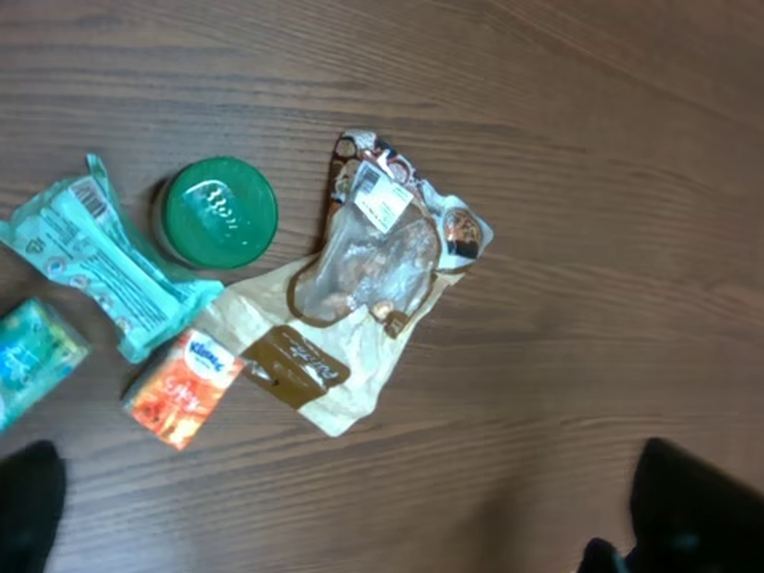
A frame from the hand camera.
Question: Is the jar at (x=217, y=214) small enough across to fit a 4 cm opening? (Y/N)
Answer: N

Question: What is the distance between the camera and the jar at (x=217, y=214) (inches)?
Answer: 12

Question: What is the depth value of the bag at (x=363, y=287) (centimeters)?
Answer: 40

